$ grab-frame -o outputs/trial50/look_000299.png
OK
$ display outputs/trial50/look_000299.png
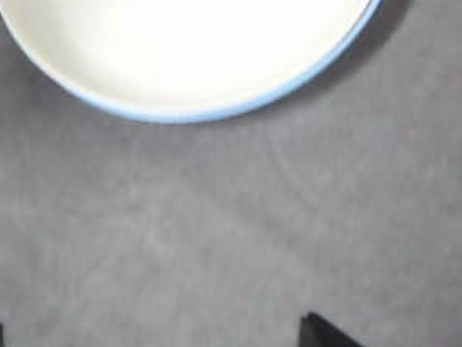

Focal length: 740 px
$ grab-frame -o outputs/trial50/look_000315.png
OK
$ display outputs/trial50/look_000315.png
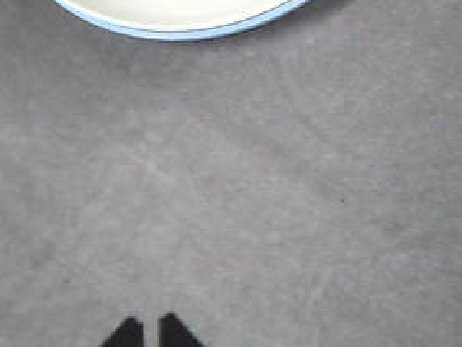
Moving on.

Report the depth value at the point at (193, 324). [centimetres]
31.6 cm
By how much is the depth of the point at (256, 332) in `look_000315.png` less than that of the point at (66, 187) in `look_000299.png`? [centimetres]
5.9 cm
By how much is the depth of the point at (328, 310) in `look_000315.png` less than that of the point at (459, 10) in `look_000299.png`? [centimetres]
5.5 cm
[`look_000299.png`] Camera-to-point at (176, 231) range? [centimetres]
35.4 cm
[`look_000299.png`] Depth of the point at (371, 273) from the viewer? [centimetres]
33.3 cm
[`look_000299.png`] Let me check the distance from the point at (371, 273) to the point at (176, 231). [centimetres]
9.1 cm
